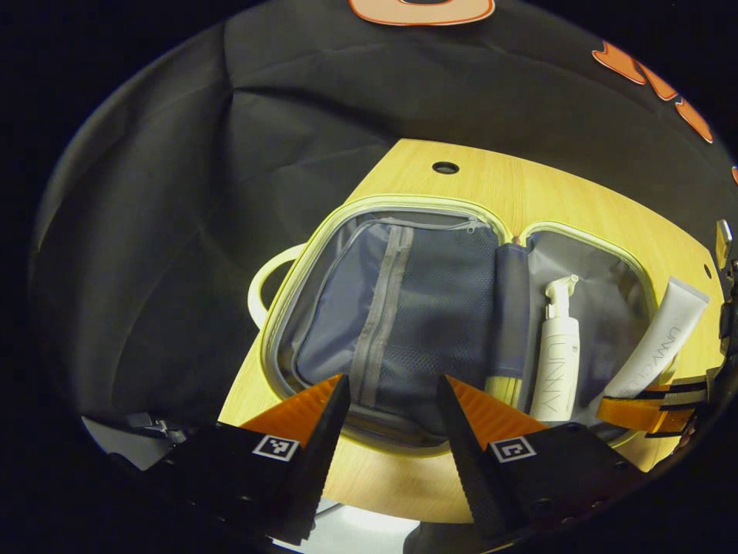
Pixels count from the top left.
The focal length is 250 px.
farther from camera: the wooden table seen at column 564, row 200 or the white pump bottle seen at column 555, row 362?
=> The wooden table is further.
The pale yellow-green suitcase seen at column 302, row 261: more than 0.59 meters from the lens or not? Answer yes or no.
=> No.
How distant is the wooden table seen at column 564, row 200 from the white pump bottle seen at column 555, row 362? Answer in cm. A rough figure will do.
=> approx 40 centimeters
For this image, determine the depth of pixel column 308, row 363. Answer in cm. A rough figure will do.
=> Pixel column 308, row 363 sits about 23 centimeters away.
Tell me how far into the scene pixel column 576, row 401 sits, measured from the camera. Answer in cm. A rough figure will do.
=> It's 17 centimeters away.
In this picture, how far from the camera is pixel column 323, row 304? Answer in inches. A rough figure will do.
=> 10 inches.
